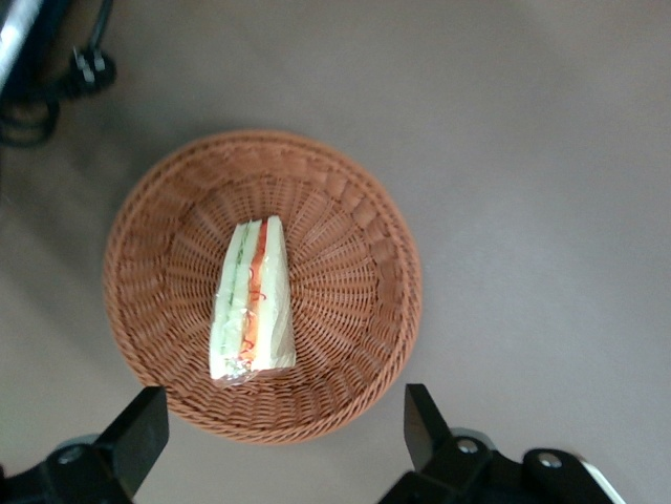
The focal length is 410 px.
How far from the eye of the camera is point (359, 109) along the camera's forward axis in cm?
40.5

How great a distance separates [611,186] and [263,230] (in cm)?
34.9

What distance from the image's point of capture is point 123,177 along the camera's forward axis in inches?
16.60

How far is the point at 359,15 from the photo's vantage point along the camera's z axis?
0.394m

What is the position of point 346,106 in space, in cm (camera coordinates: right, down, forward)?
(0.8, -15.0, 40.5)

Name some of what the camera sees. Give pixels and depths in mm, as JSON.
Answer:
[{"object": "basket", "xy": [346, 284], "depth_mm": 416}, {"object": "sandwich", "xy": [252, 299], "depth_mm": 335}]

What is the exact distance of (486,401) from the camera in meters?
0.441

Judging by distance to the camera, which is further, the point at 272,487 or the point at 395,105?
the point at 272,487

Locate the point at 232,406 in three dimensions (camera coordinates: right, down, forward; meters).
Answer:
(-0.110, 0.154, 0.419)

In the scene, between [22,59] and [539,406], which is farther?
[539,406]

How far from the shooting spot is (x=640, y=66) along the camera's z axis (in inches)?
15.41

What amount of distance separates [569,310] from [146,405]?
0.424 meters

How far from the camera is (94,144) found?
418mm

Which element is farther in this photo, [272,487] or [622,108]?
[272,487]

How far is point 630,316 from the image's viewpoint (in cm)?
42.3

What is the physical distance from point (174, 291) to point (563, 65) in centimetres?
44.9

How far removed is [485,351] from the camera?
1.422 ft

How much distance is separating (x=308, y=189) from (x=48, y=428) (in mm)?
404
